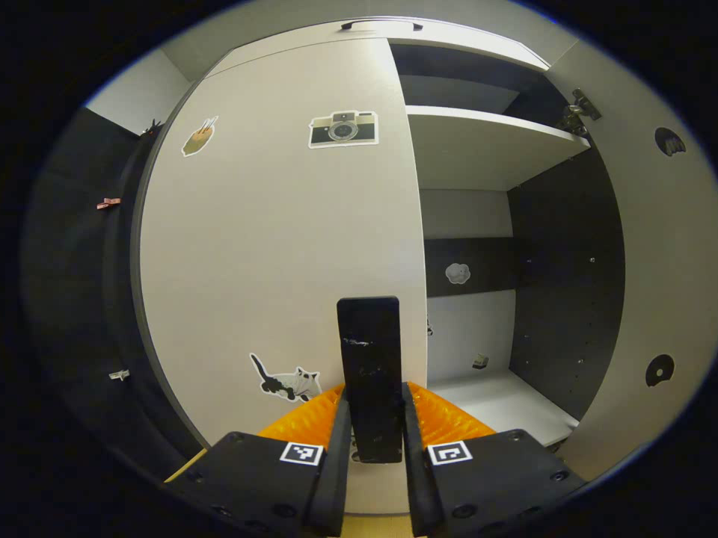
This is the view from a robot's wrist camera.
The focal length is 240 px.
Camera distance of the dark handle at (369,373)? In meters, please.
The camera sees the dark handle at (369,373) at a depth of 0.115 m.

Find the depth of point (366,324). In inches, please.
In camera coordinates, point (366,324) has a depth of 4.6 in.

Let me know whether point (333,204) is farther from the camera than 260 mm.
No

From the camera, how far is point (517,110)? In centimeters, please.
The z-distance from the camera to point (517,110) is 26.0 cm.

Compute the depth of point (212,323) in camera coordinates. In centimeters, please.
Looking through the camera, point (212,323) is about 16.1 cm away.

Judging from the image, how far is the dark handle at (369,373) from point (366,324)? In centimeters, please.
Between the dark handle at (369,373) and point (366,324), the distance is 3.1 cm.

